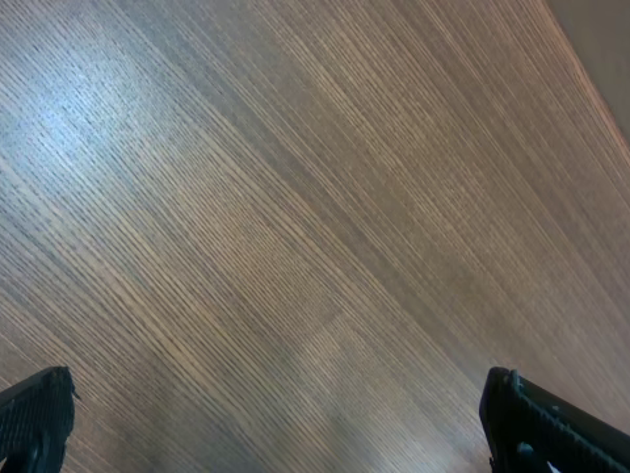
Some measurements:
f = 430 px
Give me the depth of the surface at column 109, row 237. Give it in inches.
9.2 in
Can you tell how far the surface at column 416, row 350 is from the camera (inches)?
12.0 in
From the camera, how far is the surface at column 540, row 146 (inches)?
13.6 in
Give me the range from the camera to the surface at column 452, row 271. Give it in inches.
12.4 in
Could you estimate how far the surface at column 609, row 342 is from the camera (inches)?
14.5 in
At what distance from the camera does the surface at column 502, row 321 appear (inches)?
13.0 in
